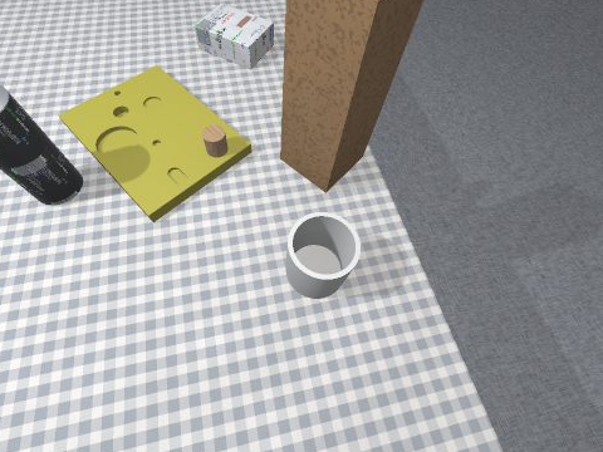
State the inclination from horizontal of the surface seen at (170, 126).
About 0 deg
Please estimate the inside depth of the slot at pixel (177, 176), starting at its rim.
About 0.004 metres
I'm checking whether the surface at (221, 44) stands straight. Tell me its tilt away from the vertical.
About 1 deg
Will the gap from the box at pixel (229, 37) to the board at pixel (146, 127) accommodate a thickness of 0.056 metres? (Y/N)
Y
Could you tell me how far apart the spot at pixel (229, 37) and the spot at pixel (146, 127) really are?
About 0.190 metres
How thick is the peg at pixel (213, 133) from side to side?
About 0.027 metres
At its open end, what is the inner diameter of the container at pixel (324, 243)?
About 0.057 metres
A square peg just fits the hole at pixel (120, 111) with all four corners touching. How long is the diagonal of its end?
About 0.020 metres
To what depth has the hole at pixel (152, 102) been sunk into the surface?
About 0.003 metres
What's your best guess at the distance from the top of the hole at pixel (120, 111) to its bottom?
About 0.011 metres
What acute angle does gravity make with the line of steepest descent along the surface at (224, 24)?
About 90 deg
